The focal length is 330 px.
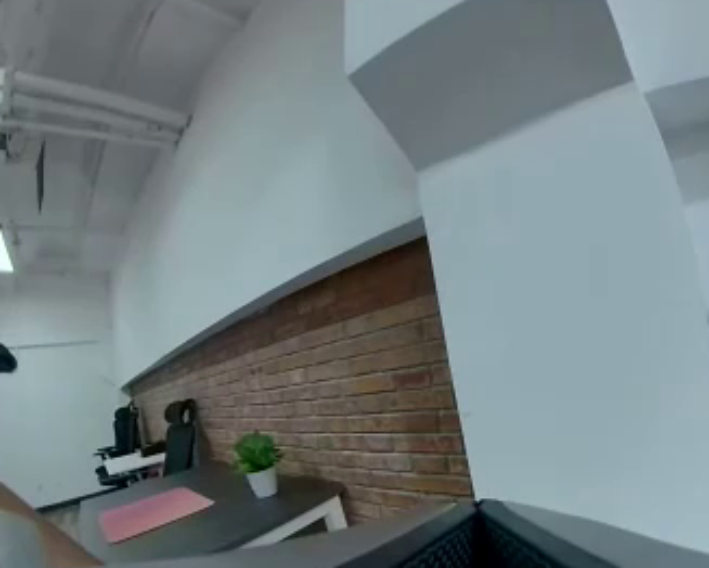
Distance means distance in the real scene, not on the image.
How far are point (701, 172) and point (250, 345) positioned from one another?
66.48 inches

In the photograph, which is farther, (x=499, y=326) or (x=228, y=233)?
(x=228, y=233)

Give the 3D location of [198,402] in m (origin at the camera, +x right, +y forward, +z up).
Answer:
(-1.078, 2.187, -0.733)

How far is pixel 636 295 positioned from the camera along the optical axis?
0.324m

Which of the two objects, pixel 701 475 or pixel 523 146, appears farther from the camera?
pixel 523 146

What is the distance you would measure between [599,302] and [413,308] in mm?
539

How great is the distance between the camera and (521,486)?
1.377 ft

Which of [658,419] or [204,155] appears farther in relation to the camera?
[204,155]

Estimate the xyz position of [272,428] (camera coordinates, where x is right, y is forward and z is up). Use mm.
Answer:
(-391, 1427, -611)

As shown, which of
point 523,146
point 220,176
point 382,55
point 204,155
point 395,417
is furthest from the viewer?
point 204,155

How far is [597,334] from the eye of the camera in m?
0.359

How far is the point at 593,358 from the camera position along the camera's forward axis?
36.0 centimetres

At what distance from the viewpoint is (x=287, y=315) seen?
1.330 metres

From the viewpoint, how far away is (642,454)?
0.284 m

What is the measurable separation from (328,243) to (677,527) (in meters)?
0.957

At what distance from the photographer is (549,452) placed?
391mm

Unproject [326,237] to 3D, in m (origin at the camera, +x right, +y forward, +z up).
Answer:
(-0.076, 0.923, 0.123)

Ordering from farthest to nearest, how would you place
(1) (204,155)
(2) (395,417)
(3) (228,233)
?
1. (1) (204,155)
2. (3) (228,233)
3. (2) (395,417)

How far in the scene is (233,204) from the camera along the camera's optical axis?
142.7 centimetres

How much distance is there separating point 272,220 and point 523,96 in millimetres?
880

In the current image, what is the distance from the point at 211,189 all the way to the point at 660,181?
1.757 m

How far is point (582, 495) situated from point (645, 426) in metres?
0.153

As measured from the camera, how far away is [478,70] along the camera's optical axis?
46.2 centimetres
